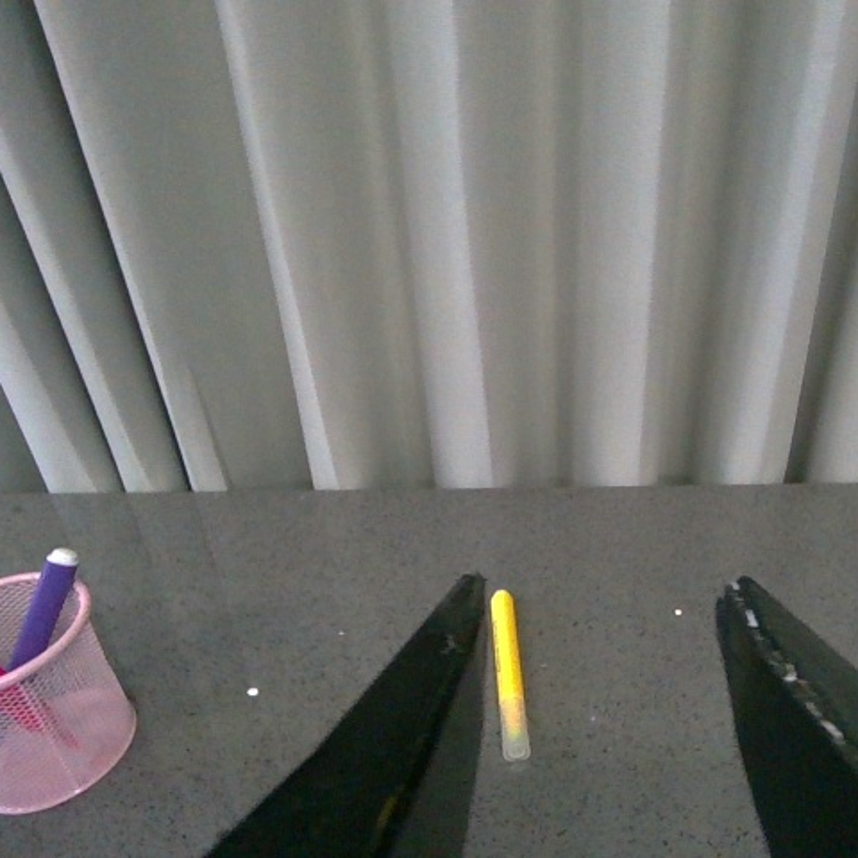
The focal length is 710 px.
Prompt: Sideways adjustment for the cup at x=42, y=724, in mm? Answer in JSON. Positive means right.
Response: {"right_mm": -263}

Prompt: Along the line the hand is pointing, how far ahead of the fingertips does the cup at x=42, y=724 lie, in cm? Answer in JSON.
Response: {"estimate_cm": 16.5}

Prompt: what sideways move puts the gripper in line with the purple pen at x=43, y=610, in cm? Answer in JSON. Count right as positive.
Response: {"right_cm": -27.9}

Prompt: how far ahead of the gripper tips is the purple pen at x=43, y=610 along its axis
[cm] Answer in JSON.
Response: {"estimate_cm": 21.2}

